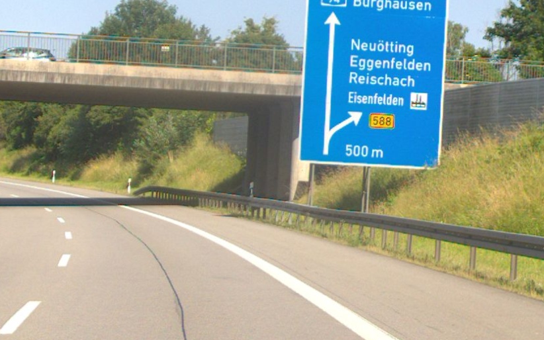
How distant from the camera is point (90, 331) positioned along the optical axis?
22416 millimetres

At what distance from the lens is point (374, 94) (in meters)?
75.8

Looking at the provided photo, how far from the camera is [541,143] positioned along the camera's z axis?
63.9 meters

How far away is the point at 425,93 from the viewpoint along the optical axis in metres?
75.9

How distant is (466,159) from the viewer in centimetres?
7145

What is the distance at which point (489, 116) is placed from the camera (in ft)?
259

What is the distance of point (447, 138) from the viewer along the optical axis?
75964mm

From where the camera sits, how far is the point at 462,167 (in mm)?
72968

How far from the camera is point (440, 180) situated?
2886 inches
